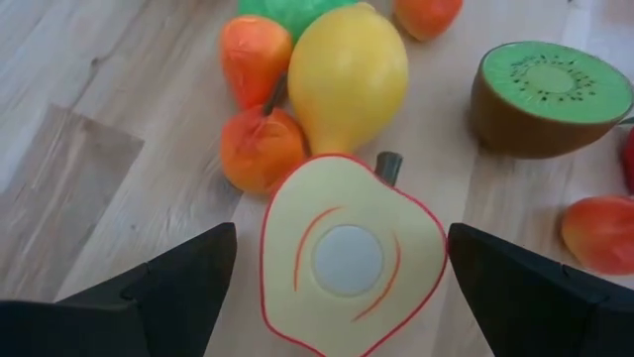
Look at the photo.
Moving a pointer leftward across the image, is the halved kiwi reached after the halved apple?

No

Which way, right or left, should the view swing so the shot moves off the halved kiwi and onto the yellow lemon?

Left

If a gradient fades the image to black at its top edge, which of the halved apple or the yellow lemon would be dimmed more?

The yellow lemon

